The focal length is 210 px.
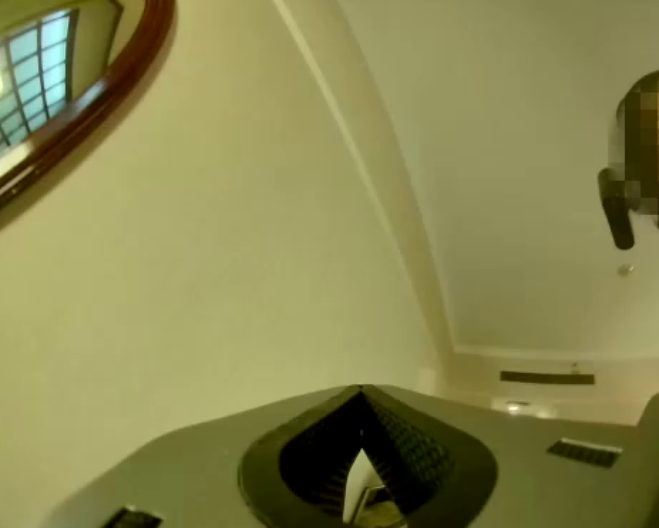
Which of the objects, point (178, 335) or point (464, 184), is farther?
point (464, 184)

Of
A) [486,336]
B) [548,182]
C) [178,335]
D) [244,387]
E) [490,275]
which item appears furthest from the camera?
[486,336]

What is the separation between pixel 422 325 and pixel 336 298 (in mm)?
702

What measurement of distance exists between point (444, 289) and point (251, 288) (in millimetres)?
1038

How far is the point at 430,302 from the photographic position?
1.095 m

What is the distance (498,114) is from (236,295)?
952 millimetres

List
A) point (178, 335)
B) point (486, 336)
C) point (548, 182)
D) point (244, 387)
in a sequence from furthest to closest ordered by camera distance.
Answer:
1. point (486, 336)
2. point (548, 182)
3. point (244, 387)
4. point (178, 335)

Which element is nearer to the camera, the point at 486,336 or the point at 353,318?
the point at 353,318

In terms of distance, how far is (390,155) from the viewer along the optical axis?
2.581 ft

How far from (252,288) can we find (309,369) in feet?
0.926

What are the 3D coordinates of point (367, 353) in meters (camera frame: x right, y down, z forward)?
(0.138, 0.336, 0.753)

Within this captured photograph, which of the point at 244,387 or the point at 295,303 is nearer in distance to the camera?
the point at 244,387

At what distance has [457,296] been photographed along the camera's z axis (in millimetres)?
1081

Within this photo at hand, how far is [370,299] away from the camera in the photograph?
780mm

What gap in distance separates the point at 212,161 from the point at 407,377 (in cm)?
116.5

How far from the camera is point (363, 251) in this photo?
76.2cm

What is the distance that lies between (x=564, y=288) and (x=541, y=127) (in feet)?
2.522

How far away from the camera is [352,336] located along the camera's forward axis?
2.295 feet

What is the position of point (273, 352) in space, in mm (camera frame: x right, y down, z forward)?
(-141, 215, 507)

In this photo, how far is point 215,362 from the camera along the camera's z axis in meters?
0.408

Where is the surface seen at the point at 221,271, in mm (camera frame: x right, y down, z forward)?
(-228, 13, 440)

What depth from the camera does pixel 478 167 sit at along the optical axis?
2.148 ft

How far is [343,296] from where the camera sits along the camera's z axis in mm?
685
